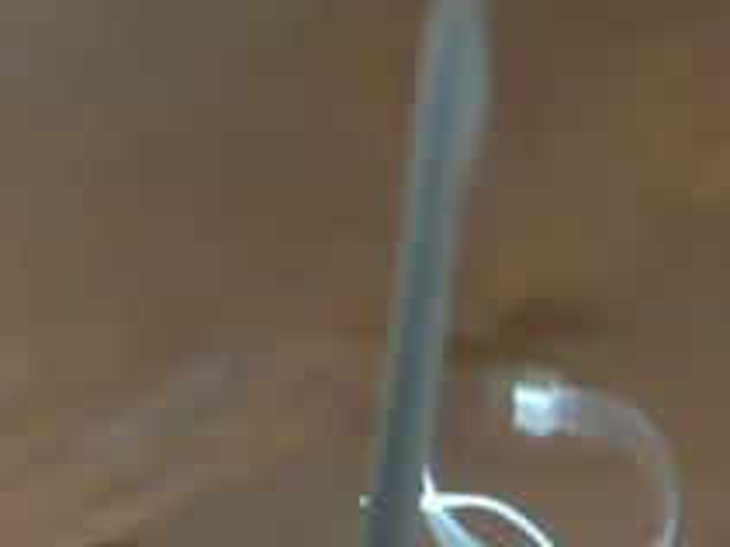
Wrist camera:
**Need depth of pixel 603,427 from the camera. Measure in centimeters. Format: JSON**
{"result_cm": 45.6}

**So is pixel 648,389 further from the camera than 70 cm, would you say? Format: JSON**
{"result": false}

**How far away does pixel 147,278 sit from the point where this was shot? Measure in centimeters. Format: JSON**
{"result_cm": 49.5}

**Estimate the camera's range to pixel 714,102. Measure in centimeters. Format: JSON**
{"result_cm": 48.2}

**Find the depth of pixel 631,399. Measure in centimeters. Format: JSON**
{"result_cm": 45.7}

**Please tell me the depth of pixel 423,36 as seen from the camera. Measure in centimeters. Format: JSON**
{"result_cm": 50.6}

